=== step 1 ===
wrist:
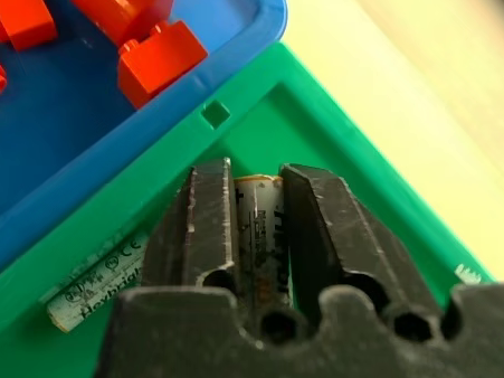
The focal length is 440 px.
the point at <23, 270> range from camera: 4 inches.
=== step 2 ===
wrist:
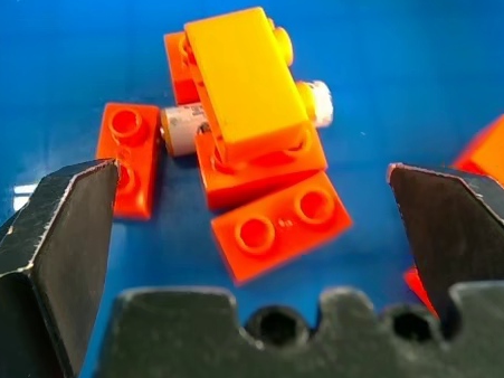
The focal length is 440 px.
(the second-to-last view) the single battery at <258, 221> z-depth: 4 inches.
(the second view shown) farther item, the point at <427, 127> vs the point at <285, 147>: The point at <427, 127>.
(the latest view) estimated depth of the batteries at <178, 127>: 5 inches.
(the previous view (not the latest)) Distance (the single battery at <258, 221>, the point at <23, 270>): 2 inches.
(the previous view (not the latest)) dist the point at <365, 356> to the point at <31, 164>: 6 inches.
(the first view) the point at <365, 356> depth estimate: 2 inches.
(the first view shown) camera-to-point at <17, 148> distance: 7 inches.
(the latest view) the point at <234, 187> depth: 4 inches.
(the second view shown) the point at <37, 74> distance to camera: 5 inches.
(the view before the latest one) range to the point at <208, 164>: 4 inches.
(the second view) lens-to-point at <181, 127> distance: 5 inches.
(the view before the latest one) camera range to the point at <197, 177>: 4 inches.
